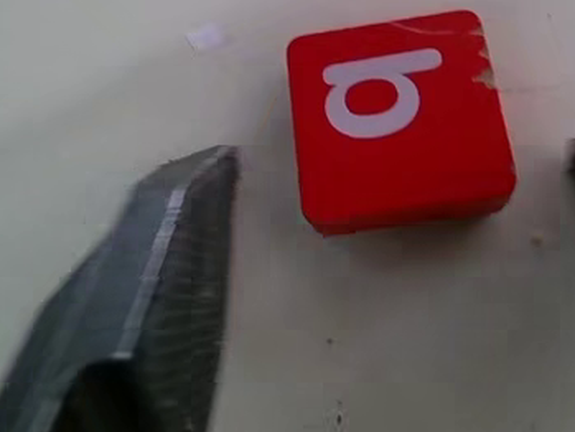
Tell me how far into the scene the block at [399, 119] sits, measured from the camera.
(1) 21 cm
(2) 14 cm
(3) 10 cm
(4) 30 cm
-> 3
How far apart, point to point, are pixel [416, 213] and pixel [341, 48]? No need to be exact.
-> 3 cm
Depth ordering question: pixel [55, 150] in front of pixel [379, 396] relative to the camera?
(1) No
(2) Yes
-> 1
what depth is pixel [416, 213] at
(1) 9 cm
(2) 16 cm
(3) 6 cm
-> 1
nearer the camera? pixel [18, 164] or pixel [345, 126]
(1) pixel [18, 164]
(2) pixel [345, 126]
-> 2
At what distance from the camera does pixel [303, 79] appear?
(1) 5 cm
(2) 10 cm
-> 2
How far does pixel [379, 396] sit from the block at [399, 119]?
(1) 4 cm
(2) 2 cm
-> 1
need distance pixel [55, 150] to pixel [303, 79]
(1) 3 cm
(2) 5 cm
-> 2
